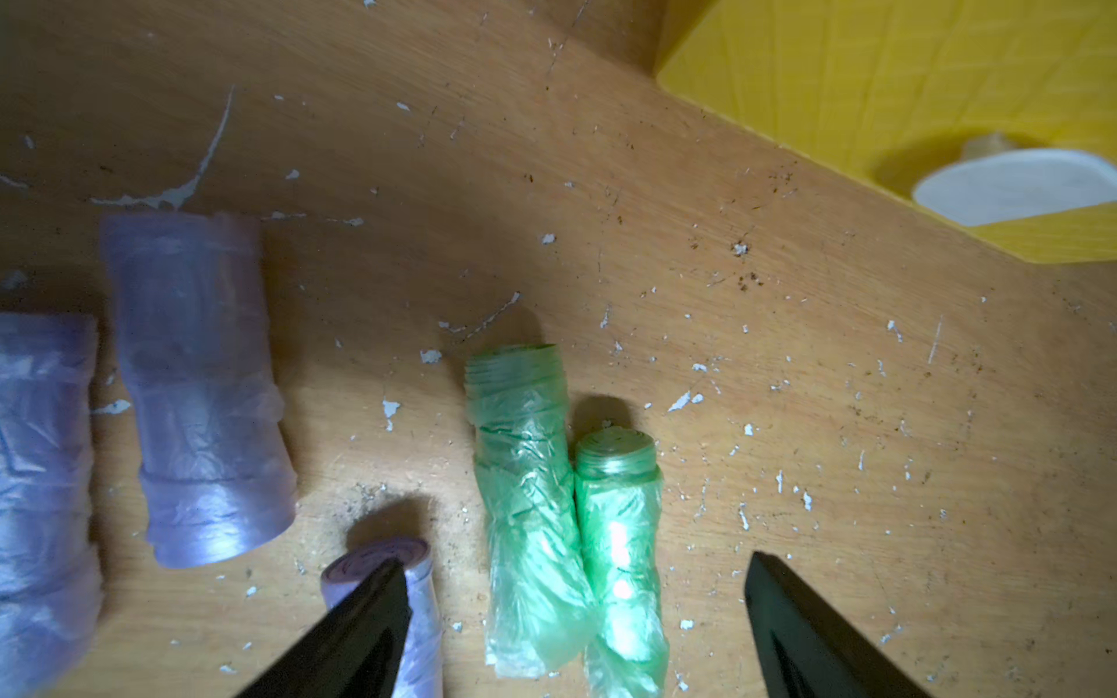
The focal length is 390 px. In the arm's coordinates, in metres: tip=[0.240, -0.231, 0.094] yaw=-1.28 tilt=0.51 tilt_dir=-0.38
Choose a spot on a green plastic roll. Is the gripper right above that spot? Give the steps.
Green plastic roll: at (544, 619)
Going straight down, the gripper lands at: (523, 483)
Gap right in the picture: about 0.006 m
Gap up in the picture: about -0.048 m
Picture right, in the arm's axes = (cos(yaw), sin(yaw)) = (cos(-1.28), sin(-1.28)) = (0.287, -0.958)
Picture up, in the arm's axes = (-sin(yaw), cos(yaw)) = (0.958, 0.287)
Move = gap right * picture right + gap up * picture up = 0.006 * (0.287, -0.958) + (-0.048) * (0.958, 0.287) = (-0.044, -0.020) m
Target = tip + move = (0.240, -0.231) + (-0.044, -0.020) = (0.196, -0.251) m
Length of the move = sqrt((-0.044)^2 + (-0.020)^2) = 0.048 m
Lined up (within 0.02 m)? 0.048 >= 0.02, so no
